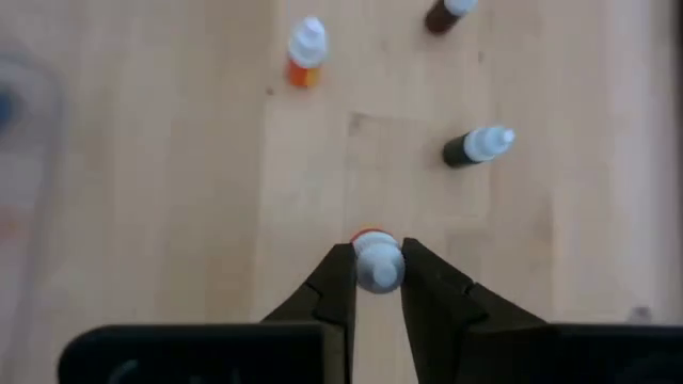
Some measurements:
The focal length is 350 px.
Where along the depth axis is the tiny orange food coloring bottle @ <372, 261>, counting from the camera in meters? Roughly is fine. Number only.
0.09
How far is point <194, 272> from where the picture was taken in meters? Roughly is fine. Number only.
0.16
Could you figure out which of point <285, 163> and point <518, 15> is farther away?
point <518, 15>
how far away is point <658, 78> from the camera in this shot
Give it in meters. Roughly is fine. Number only.
0.23
Please determine whether point <124, 200> is closer to the camera than point <445, 33>.
yep
Would you say point <264, 205> lies more than 0.3 m from where the camera is?
nope
Calculate the distance from the tiny orange food coloring bottle @ <372, 261> to point <445, 33>. Give it in meters. Roughly is fine. Number only.
0.17
